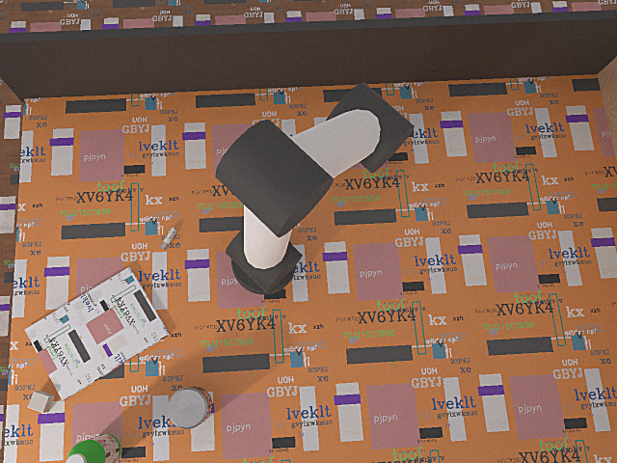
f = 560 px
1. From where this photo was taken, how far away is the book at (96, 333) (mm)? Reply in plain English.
Along the camera's viewing axis, the book at (96, 333) is 1140 millimeters out.
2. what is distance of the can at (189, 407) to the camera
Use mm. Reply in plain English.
The range from the camera to the can at (189, 407) is 1028 millimeters.
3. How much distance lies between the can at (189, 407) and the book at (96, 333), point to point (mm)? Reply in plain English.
The can at (189, 407) and the book at (96, 333) are 270 millimeters apart.
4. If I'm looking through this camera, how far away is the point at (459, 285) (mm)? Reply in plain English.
Looking through the camera, the point at (459, 285) is about 1240 millimeters away.
